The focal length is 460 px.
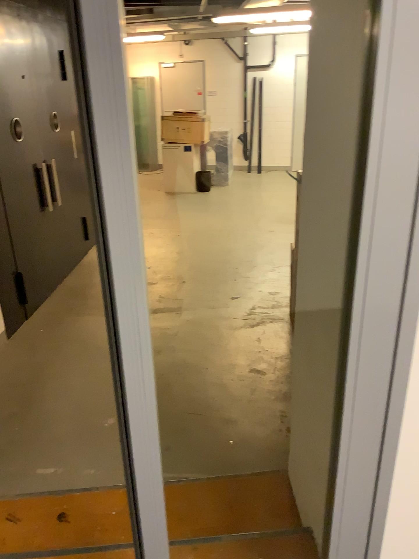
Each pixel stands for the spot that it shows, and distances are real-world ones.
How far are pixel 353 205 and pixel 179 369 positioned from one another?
2.60 m

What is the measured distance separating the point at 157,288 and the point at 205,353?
1.59 metres

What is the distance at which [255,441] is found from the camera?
259 centimetres

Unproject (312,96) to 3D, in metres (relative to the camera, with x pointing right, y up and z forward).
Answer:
(0.30, 0.52, 1.37)

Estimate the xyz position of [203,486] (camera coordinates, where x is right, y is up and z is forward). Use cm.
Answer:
(-3, -97, 211)

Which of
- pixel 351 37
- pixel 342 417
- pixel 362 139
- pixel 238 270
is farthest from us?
pixel 238 270

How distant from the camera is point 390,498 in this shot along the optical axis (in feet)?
3.62

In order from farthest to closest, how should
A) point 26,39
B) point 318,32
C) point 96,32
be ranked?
point 26,39 > point 318,32 > point 96,32

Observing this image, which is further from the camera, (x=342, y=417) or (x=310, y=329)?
(x=310, y=329)

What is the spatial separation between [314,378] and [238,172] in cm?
174

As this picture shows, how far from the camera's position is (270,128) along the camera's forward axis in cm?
287

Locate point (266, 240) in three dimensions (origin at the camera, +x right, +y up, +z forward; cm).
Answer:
(39, 23, 316)

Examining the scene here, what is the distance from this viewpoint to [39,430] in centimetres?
270

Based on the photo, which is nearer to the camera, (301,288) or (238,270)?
(301,288)

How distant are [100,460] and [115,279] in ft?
6.35

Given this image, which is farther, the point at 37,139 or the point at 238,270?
the point at 37,139

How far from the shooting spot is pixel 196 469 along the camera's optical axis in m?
2.38

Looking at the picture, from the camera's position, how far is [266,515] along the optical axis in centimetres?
194

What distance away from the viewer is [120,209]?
0.79m

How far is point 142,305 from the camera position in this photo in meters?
0.86

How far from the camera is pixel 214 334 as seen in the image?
371cm

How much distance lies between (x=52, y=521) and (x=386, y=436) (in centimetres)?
154

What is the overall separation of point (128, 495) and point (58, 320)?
123 inches
